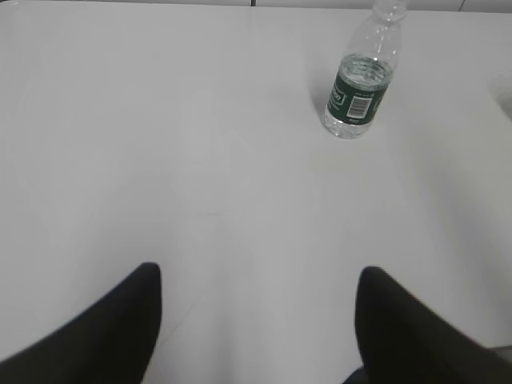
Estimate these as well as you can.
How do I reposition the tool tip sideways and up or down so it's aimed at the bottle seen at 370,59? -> Right by 11.6 centimeters, then up by 4.4 centimeters
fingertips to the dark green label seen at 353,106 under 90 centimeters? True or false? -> True
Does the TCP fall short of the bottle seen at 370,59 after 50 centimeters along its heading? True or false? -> False
